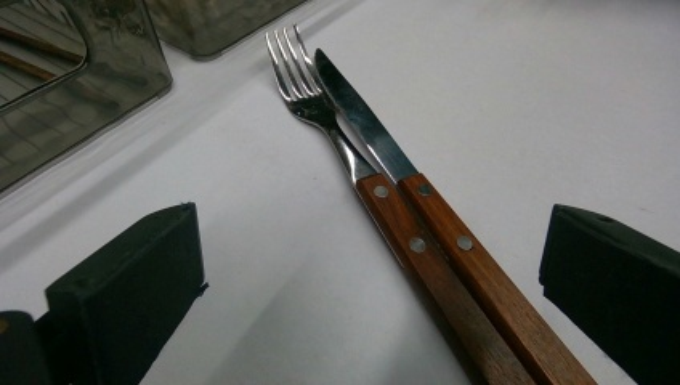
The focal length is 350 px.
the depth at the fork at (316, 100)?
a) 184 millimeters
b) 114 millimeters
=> a
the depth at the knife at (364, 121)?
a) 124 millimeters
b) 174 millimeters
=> b
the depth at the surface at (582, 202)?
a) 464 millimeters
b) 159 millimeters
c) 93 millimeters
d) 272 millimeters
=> b
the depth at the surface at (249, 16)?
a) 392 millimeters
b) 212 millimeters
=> b
